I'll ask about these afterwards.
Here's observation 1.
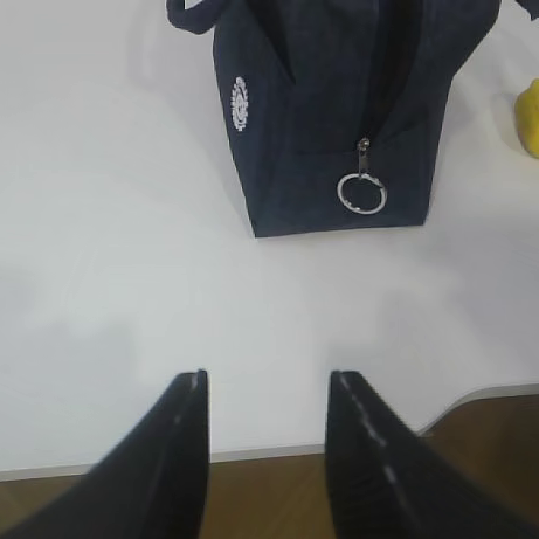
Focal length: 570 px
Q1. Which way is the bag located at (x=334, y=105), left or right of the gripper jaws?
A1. Right, as far as I can tell.

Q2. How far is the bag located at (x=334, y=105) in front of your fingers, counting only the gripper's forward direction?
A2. 231 millimetres ahead.

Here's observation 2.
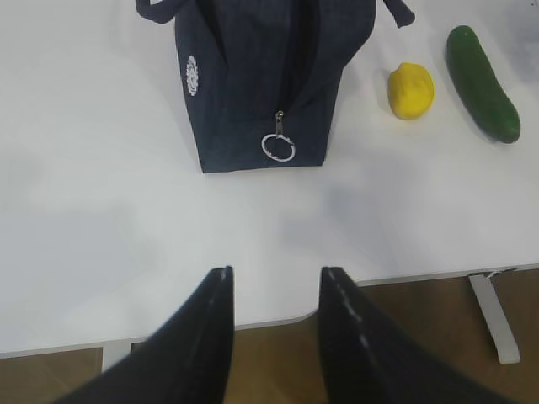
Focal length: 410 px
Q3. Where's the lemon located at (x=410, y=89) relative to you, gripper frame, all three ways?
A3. It needs 147 millimetres right, 14 millimetres up and 359 millimetres forward.

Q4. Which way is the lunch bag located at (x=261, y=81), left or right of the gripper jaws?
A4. Easy: left.

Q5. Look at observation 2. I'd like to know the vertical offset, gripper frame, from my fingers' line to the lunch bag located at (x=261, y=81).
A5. The lunch bag located at (x=261, y=81) is 39 millimetres up.

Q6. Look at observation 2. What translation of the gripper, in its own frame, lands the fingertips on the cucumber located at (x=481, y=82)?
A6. I'd say 226 millimetres right, 20 millimetres up and 368 millimetres forward.

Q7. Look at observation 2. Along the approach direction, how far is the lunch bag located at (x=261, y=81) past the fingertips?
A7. Around 221 millimetres to go.

